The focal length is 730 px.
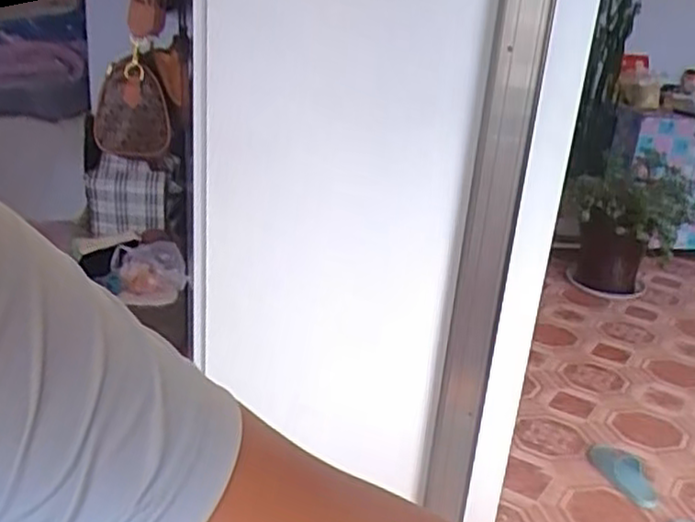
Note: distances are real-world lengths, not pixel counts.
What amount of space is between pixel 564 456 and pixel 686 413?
1.551 feet

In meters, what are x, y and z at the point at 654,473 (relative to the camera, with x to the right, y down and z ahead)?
(0.826, 0.572, 1.954)

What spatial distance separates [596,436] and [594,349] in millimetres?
487

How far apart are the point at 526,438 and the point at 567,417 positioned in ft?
0.54

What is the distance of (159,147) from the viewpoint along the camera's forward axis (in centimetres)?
120.8

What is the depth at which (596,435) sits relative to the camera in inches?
87.14

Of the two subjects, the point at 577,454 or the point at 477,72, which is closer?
the point at 477,72

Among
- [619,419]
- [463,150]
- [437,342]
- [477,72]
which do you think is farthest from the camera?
[619,419]

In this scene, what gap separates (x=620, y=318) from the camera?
2.78 m

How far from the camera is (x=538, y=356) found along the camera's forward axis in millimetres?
2573

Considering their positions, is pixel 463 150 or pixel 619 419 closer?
pixel 463 150

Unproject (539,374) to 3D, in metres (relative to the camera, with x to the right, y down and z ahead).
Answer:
(0.644, 0.380, 2.434)

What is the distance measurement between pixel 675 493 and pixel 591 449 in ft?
0.79

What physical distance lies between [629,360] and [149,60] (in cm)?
196.6

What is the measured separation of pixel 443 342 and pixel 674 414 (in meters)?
0.85

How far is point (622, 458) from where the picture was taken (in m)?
2.03

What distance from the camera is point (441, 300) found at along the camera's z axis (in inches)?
74.90

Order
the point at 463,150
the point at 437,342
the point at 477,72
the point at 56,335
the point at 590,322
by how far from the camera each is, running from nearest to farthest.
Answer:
the point at 56,335 → the point at 477,72 → the point at 463,150 → the point at 437,342 → the point at 590,322

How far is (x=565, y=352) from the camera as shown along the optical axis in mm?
2547

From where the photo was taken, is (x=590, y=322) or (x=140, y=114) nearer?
(x=140, y=114)

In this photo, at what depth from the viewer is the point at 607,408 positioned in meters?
2.31

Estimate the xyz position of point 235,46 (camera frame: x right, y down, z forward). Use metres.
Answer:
(-0.168, -0.321, 1.086)

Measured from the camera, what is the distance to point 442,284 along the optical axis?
1.86 metres
